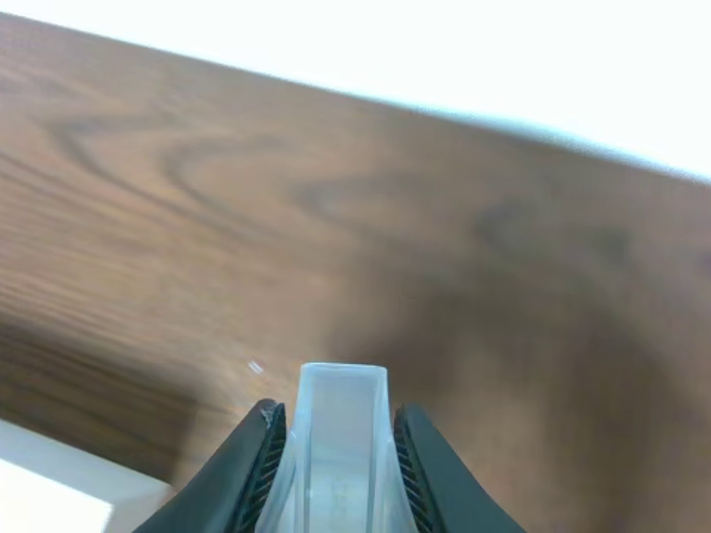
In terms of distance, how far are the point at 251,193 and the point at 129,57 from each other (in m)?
0.17

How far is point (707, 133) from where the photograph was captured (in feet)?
1.11

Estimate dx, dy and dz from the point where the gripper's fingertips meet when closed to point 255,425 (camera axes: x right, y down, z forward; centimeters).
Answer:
(-1.3, -0.6, -1.0)

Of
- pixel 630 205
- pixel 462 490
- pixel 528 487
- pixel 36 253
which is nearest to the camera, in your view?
pixel 462 490

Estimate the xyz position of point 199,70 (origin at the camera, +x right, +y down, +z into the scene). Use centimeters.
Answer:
(-13.0, -16.3, 39.1)

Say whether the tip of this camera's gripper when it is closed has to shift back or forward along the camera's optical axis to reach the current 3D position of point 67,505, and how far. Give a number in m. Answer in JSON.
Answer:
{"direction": "forward", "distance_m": 0.111}

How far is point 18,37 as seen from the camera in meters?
0.39

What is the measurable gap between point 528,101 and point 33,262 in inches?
14.68

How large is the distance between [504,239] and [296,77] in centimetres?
20.9

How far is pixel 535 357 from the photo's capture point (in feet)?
1.08

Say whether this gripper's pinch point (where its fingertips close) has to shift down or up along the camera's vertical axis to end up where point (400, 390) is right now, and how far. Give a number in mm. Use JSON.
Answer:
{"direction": "down", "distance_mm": 47}

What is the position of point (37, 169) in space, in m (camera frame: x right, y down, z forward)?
(-0.243, -0.074, 0.354)

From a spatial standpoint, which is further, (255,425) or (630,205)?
(630,205)

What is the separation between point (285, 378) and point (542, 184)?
0.787ft

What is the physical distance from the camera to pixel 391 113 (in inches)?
15.18

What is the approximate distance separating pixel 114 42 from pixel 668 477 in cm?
52.3

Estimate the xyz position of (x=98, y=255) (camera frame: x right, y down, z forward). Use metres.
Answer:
(-0.184, -0.008, 0.335)

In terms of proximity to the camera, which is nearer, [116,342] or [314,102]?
[116,342]

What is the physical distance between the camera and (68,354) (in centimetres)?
31.2

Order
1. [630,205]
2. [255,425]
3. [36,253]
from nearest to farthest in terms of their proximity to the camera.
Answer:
[255,425] → [36,253] → [630,205]

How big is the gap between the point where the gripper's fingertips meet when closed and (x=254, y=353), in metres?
0.23

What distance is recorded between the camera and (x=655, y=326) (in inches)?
13.42

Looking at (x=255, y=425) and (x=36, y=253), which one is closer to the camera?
(x=255, y=425)

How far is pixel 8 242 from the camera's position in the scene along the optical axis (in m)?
0.34

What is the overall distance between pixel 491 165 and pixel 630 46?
4.60 inches

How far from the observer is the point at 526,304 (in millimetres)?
341

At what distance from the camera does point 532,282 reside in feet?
1.14
